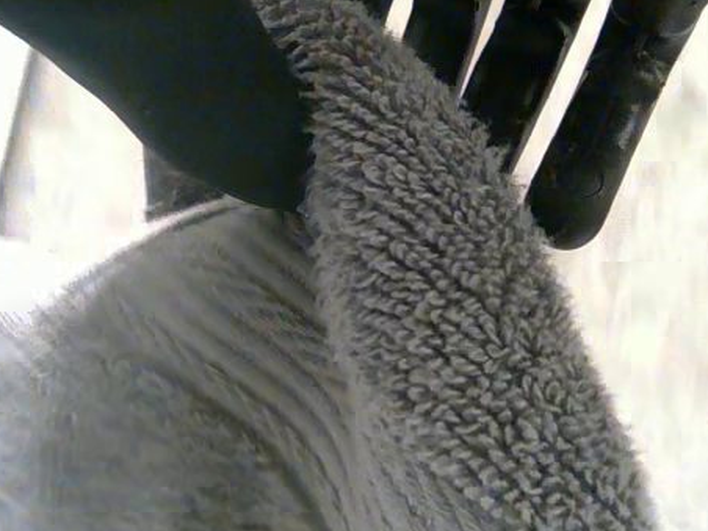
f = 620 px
[request] how far between the surface at (589, 315) and the surface at (704, 116)
(A) 7cm
(B) 21cm
(C) 12cm
(D) 4cm
[reply] (B)
[request] nearer the camera? the surface at (22, 144) or the surface at (704, 116)
(A) the surface at (22, 144)
(B) the surface at (704, 116)
[reply] (B)
[request] When you look at this picture and think about how far things are from the camera, which would you say is nearer, the surface at (88, 154) or the surface at (589, 315)?
(A) the surface at (88, 154)
(B) the surface at (589, 315)
[reply] (B)
[request] If I drew a straight line from the surface at (83, 99) to the surface at (22, 144), how long would it be?
(A) 12cm
(B) 7cm
[reply] (A)
[request] Between the surface at (88, 154) and the surface at (632, 359), what's the distance?
(A) 41cm
(B) 68cm
(C) 115cm
[reply] (B)
[request] So which is further, the surface at (636, 442) or the surface at (83, 99)?
(A) the surface at (83, 99)
(B) the surface at (636, 442)
[reply] (A)
[request] Report the depth value at the surface at (632, 359).
(A) 86cm
(B) 127cm
(C) 59cm
[reply] (C)
